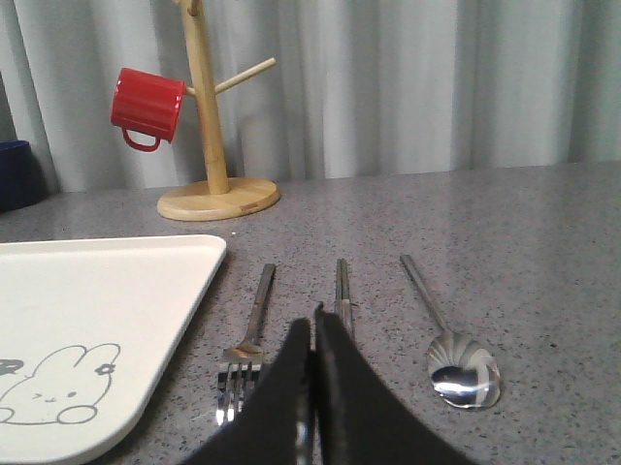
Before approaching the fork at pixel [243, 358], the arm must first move 39 mm to the left and 91 mm down.
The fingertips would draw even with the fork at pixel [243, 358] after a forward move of 120 mm.
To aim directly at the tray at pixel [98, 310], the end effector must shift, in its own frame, down.
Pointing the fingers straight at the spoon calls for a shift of 79 mm to the right and 93 mm down.
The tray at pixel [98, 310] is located 289 mm from the end effector's fingertips.
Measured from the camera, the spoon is 254 mm away.
